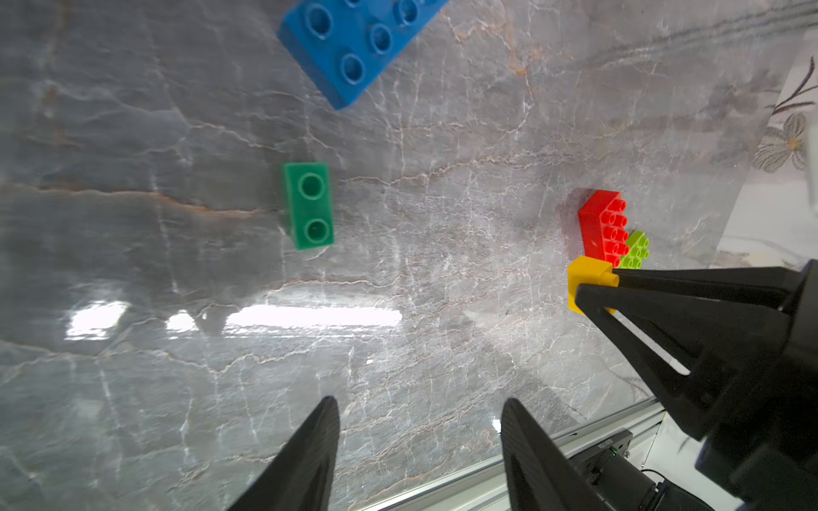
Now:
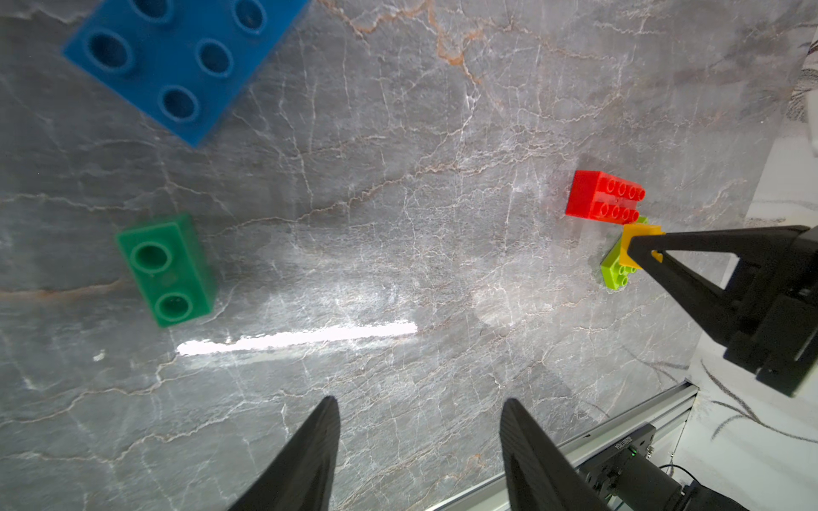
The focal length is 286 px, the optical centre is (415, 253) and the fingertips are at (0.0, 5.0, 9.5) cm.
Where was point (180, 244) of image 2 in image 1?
[326, 182]
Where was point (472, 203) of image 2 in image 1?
[516, 194]
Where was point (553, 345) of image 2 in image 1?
[560, 336]
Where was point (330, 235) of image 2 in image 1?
[411, 201]
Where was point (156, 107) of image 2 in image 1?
[337, 69]
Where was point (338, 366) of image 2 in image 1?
[397, 320]
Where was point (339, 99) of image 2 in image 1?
[436, 88]
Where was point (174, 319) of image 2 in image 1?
[315, 242]
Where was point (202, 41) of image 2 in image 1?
[377, 25]
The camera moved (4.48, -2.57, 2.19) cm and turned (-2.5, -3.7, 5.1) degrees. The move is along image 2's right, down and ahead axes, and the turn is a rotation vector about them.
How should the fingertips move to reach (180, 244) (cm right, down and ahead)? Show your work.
Match in image 1: (326, 182)
Lens distortion: small
Without the rotation = (326, 182) rotated by (2.5, 3.7, -5.1) degrees = (339, 177)
Shift in x = 339 - 180 = 159 px
Pixels from centre = 339 - 415 = -76 px
Depth = (focal length * move right - pixels from centre * move ahead) / shift = (286 * 4.48 - (-76) * 2.19) / 159 = (1281.28 - (-166.44)) / 159 = 1447.72 / 159 = 9.1 cm
Right of the camera = (x - centre x) * depth / focal length = (180 - 415) * 9.1 / 286 = -7.5 cm
Down from the camera = (y - centre y) * depth / focal length = (244 - 253) * 9.1 / 286 = -0.3 cm
From the fingertips = (right, down, depth) - fingertips = (-7.5, -0.3, 9.1) - (0.0, 5.0, 9.5) = (-7.5, -5.3, -0.4) cm
Would closing now pinch that exact spot? no
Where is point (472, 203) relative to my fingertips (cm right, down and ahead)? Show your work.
Match in image 1: (516, 194)
Lens distortion: small
Without the rotation = (516, 194) rotated by (2.5, 3.7, -5.1) degrees = (532, 169)
Shift in x = 532 - 472 = 60 px
Pixels from centre = 532 - 415 = 117 px
Depth = (focal length * move right - pixels from centre * move ahead) / shift = (286 * 4.48 - 117 * 2.19) / 60 = (1281.28 - 256.23) / 60 = 1025.05 / 60 = 17.1 cm
Right of the camera: about 3.4 cm
Down from the camera: about -2.8 cm
From the fingertips = (right, down, depth) - fingertips = (3.4, -2.8, 17.1) - (0.0, 5.0, 9.5) = (3.4, -7.8, 7.6) cm
Would closing now pinch that exact spot? no
